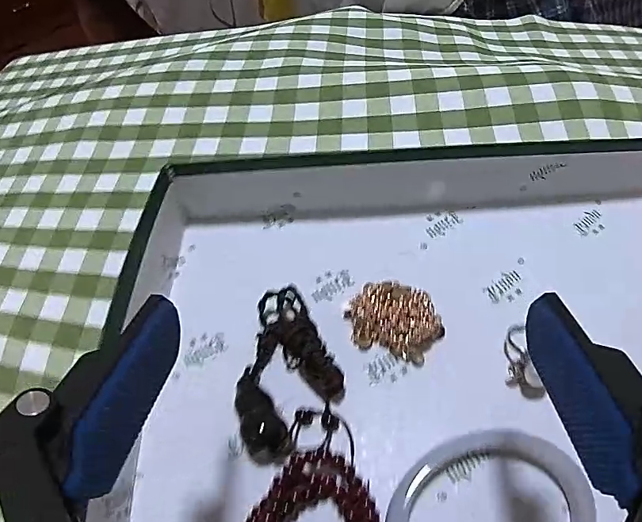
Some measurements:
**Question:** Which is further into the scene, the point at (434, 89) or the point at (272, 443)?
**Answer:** point at (434, 89)

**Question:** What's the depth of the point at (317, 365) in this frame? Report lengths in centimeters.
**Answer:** 17.9

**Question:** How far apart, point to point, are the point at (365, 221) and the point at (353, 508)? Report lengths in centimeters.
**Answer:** 13.0

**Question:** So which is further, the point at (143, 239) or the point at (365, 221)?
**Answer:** point at (365, 221)

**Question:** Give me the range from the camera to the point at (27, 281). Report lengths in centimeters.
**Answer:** 22.7

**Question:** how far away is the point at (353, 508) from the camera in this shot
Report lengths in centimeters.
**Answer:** 14.5

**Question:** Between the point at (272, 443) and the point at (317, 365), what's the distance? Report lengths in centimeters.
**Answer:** 3.5

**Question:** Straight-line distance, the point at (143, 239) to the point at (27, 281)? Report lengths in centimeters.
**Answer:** 9.1

